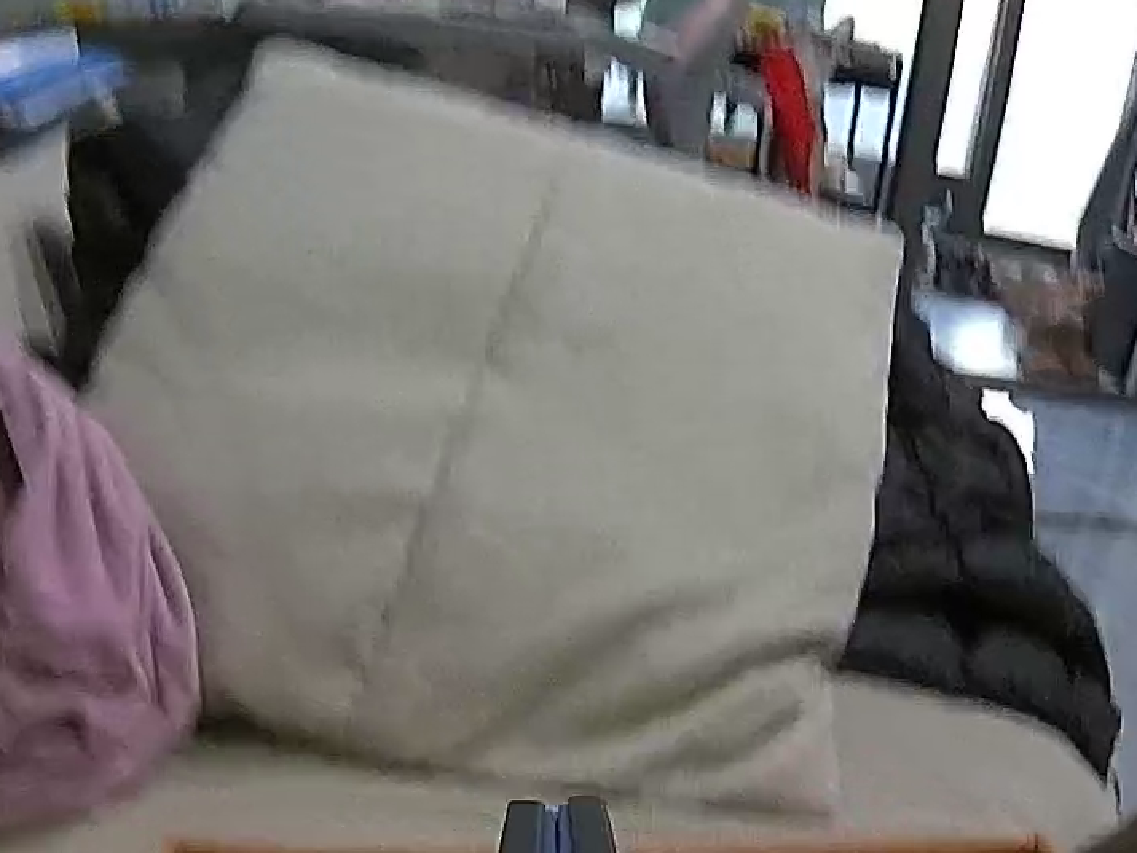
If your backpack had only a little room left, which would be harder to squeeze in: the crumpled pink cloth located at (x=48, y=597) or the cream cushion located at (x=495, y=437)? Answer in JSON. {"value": "the cream cushion"}
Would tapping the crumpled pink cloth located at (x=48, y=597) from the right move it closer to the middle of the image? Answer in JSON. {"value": "no"}
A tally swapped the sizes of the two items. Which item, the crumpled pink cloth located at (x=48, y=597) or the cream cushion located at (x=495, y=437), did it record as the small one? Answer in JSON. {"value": "the cream cushion"}
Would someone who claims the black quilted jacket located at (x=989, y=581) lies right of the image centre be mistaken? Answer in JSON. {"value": "no"}
